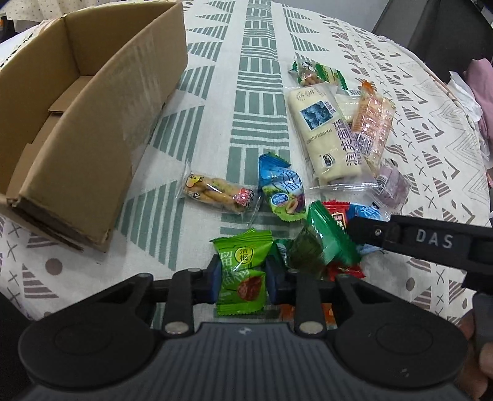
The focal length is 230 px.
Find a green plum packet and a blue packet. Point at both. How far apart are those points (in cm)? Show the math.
Green plum packet: pixel (242, 293), depth ≈ 13.1 cm
Blue packet: pixel (281, 187), depth ≈ 15.0 cm
Difference in the image plane ≈ 7.0 cm
Depth difference = 15.0 − 13.1 = 1.9 cm
Total distance = √(difference in the image plane² + depth difference²) = √(7.0² + 1.9²) = 7.3 cm
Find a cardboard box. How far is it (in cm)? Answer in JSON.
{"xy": [84, 93], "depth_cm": 7.5}
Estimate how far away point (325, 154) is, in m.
0.172
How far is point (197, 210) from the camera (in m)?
0.165
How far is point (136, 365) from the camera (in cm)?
4.1
